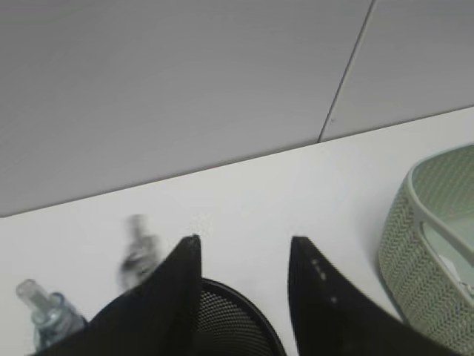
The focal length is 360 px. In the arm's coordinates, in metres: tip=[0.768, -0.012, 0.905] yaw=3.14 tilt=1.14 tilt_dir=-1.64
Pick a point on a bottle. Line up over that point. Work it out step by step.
Bottle: at (56, 319)
Where the gripper would land: (227, 324)
Gap right in the image ~ -0.056 m
Gap up in the image ~ -0.015 m
Image right, in the arm's axes = (cos(yaw), sin(yaw)) = (cos(3.14), sin(3.14)) = (-1.000, 0.002)
Image up, in the arm's axes = (-sin(yaw), cos(yaw)) = (-0.002, -1.000)
Move = gap right * image right + gap up * image up = -0.056 * (-1.000, 0.002) + (-0.015) * (-0.002, -1.000) = (0.056, 0.015) m
Goal = tip + move = (0.768, -0.012) + (0.056, 0.015) = (0.824, 0.003) m
Distance to move = sqrt(0.056**2 + 0.015**2) = 0.058 m
Already lined up (within 0.02 m)? 0.058 >= 0.02, so no
